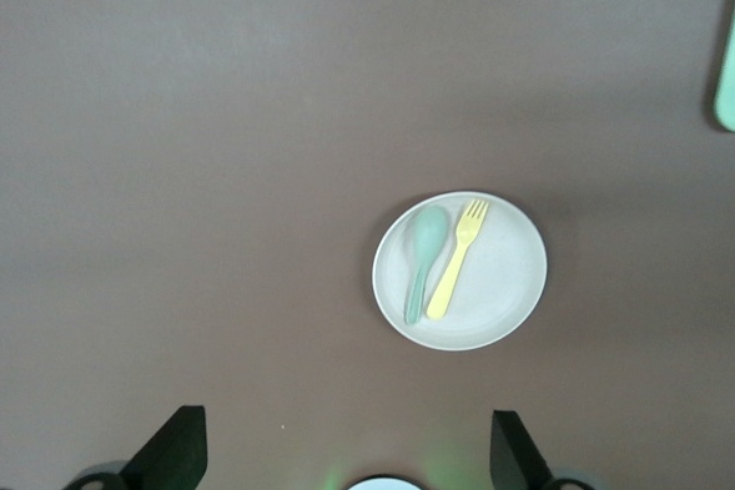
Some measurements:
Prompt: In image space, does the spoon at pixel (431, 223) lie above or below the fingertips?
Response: Above

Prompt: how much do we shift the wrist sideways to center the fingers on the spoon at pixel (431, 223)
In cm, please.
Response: Right by 6.6cm

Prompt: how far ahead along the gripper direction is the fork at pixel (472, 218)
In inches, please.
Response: 15.4in

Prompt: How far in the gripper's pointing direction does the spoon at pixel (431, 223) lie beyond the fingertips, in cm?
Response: 38.2cm

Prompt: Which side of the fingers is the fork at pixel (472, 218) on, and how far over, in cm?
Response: Right by 11.3cm

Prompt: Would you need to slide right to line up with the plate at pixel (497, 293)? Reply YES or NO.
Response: YES

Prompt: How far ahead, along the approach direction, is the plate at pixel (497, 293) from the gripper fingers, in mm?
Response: 420mm

